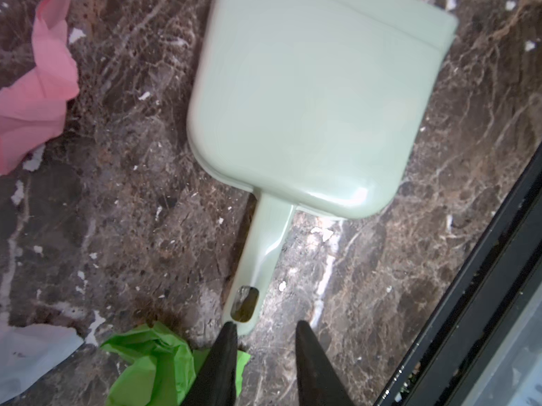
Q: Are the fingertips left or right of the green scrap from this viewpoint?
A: right
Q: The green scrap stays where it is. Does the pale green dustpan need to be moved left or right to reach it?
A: left
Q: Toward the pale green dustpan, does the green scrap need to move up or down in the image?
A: up
